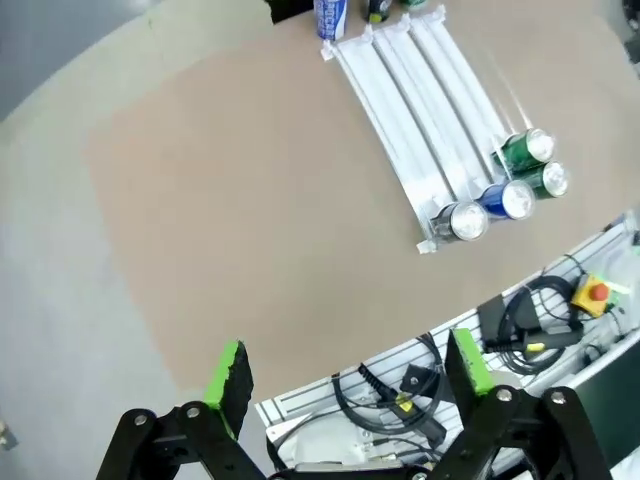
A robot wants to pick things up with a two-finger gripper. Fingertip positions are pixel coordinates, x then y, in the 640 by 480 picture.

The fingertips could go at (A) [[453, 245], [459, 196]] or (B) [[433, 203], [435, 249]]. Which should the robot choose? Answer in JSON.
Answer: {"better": "A", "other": "slips"}

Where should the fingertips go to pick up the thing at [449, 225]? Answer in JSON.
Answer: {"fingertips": [[459, 254], [460, 188]]}

